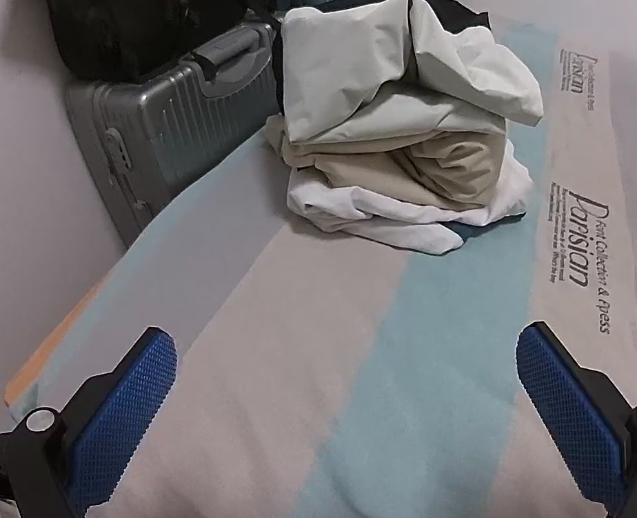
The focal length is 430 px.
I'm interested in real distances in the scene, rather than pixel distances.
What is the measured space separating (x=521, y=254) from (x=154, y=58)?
0.582 meters

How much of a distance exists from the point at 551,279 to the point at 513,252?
59mm

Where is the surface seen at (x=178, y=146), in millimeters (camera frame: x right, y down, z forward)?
(-223, -173, 626)

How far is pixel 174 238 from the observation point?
0.501m

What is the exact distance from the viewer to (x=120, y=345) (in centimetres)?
40.3

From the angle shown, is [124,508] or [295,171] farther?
[295,171]

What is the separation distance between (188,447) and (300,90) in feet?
1.107

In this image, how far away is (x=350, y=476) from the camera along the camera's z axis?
297 millimetres

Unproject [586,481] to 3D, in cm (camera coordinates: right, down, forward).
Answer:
(5.4, 4.9, 6.6)

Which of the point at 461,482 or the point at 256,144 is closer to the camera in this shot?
the point at 461,482

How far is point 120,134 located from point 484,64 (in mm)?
521

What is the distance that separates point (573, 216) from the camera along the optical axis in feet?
1.661

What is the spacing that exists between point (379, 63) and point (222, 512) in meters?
0.396

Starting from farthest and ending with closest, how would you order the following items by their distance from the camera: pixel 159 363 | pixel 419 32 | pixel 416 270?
pixel 416 270
pixel 419 32
pixel 159 363

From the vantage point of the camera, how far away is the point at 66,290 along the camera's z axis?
78.5 cm

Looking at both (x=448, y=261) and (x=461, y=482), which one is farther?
(x=448, y=261)

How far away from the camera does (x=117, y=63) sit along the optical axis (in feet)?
1.729

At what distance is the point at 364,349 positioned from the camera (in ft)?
1.252

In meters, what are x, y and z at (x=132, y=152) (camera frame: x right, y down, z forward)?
(-0.295, -0.160, 0.602)

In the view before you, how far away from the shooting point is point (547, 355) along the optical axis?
0.293 ft

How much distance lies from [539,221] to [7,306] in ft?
3.020

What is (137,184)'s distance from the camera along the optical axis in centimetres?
65.7

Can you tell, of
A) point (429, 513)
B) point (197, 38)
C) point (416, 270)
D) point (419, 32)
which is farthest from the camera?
point (197, 38)
